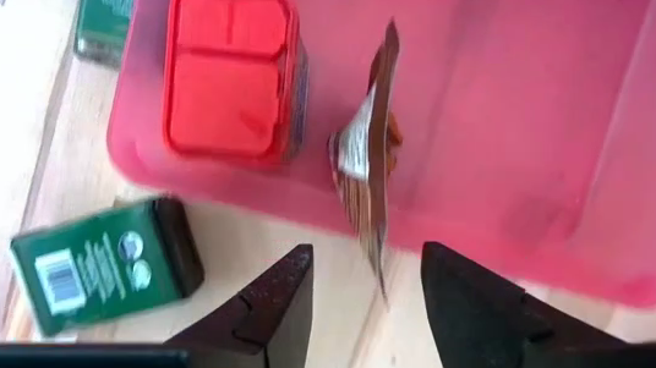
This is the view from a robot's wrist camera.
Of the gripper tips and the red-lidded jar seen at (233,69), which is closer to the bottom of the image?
the gripper tips
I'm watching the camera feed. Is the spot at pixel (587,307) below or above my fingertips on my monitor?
below
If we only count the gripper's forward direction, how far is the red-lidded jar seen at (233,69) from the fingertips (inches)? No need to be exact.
about 2 in
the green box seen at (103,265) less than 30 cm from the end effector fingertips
yes
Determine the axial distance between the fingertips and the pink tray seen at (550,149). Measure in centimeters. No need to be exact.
about 13 cm
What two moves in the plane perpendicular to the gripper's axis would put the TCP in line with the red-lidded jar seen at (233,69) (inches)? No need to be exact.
left: 2 in and up: 2 in
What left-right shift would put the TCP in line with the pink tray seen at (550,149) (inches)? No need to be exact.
right: 5 in
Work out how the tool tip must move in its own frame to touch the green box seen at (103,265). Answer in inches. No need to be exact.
left: 5 in, down: 2 in and forward: 3 in
